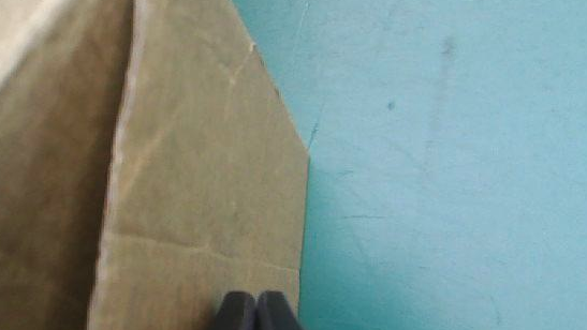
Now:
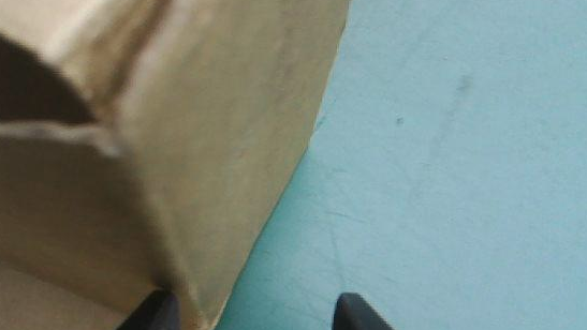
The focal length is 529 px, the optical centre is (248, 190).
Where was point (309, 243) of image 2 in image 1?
[335, 252]
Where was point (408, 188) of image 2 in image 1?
[417, 170]
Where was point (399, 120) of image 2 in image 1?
[391, 105]
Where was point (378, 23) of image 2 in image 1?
[344, 11]
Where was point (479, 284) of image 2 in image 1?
[513, 247]
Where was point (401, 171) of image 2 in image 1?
[406, 156]
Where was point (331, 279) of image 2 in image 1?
[365, 280]
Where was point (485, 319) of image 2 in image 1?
[528, 281]
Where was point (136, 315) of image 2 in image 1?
on the gripper
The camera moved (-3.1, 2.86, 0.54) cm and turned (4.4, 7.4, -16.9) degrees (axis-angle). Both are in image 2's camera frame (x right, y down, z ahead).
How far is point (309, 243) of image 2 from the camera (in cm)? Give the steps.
Match in image 1: (335, 252)
Lens distortion: small
Corrected for the turn = (335, 252) rotated by (-4.4, -7.4, 16.9) degrees = (240, 305)
Shift in x = 240 - 309 = -69 px
Pixels from centre = 240 - 248 = -8 px
Depth = (focal length · move right - pixels from centre · move ahead) / shift = (529 · (-3.1) - (-8) · 0.54) / (-69) = (-1639.9 - (-4.32)) / (-69) = -1635.58 / (-69) = 23.7 cm
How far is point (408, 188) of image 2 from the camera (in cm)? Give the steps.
Match in image 1: (417, 170)
Lens distortion: small
Corrected for the turn = (417, 170) rotated by (-4.4, -7.4, 16.9) degrees = (338, 249)
Shift in x = 338 - 408 = -70 px
Pixels from centre = 338 - 248 = 90 px
Depth = (focal length · move right - pixels from centre · move ahead) / shift = (529 · (-3.1) - 90 · 0.54) / (-70) = (-1639.9 - 48.6) / (-70) = -1688.5 / (-70) = 24.1 cm
